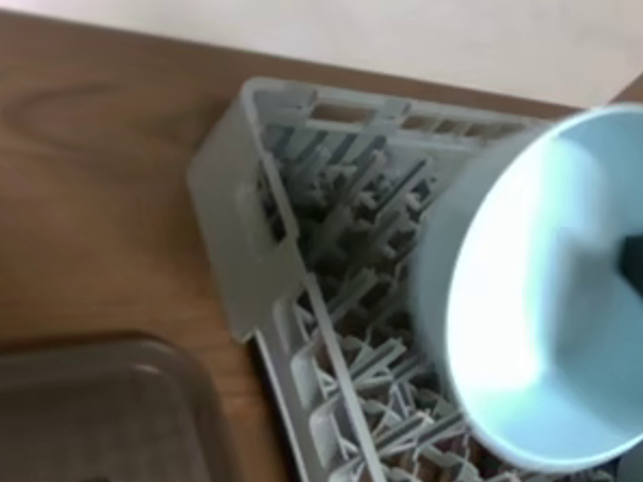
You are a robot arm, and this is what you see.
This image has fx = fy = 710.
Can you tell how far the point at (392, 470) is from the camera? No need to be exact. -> Around 50 cm
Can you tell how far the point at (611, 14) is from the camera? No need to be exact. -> Around 82 cm
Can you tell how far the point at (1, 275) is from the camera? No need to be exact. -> Around 47 cm
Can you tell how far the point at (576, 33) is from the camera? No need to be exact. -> Around 83 cm
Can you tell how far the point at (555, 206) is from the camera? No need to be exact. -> Around 25 cm
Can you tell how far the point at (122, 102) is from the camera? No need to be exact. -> Around 59 cm
